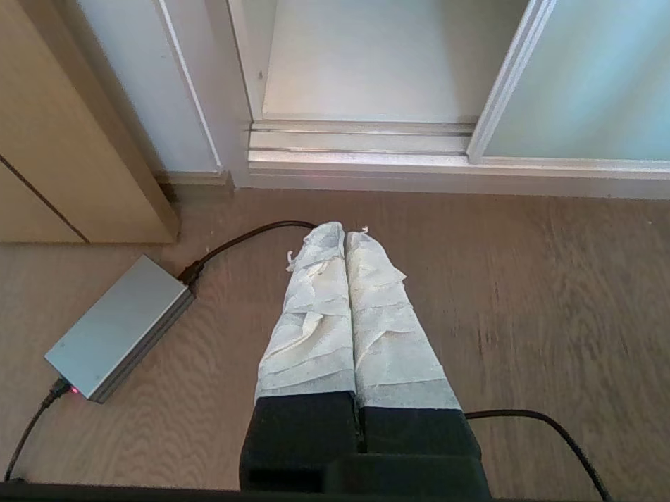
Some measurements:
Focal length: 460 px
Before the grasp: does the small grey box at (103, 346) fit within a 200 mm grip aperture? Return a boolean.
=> True
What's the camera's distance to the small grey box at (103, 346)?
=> 0.677 m.
